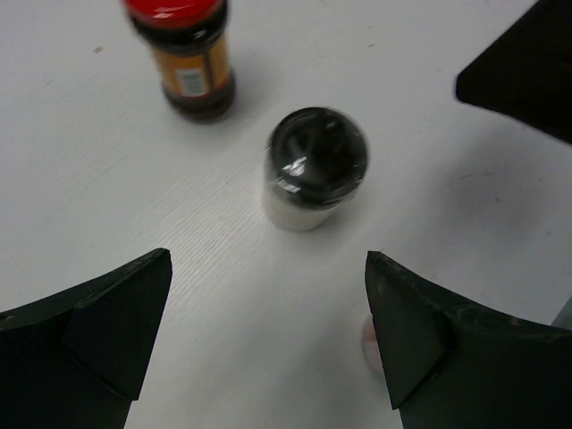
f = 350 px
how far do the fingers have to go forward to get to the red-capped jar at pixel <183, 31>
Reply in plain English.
Counting only the direction the gripper points, the red-capped jar at pixel <183, 31> is ahead of the jaw tips by 13.5 cm.
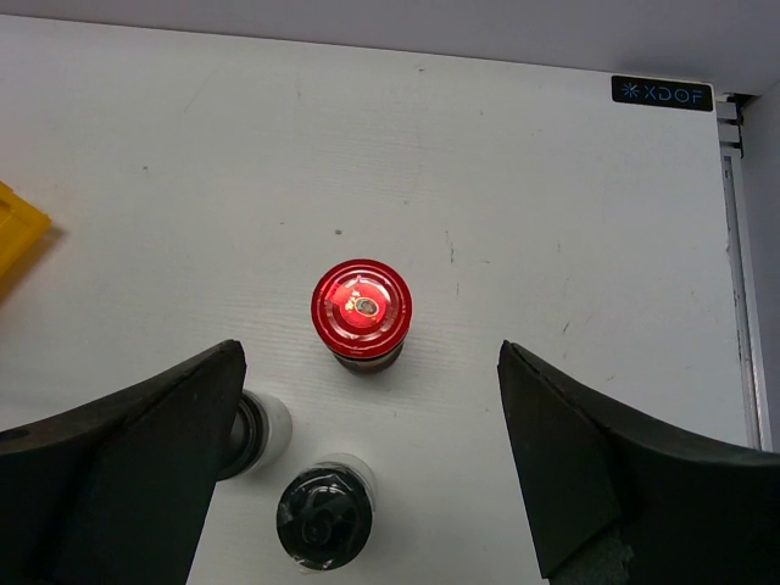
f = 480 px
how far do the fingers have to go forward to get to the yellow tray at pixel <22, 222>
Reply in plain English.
Counting only the direction the gripper points, the yellow tray at pixel <22, 222> is ahead of the jaw tips by 23.5 cm.
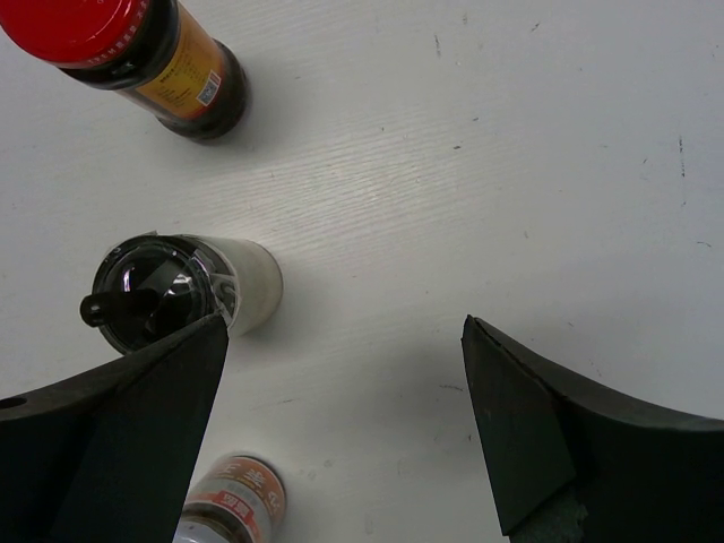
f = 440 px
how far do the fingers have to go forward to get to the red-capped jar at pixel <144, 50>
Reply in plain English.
Counting only the direction the gripper points, the red-capped jar at pixel <144, 50> is ahead of the jaw tips by 11.9 cm.
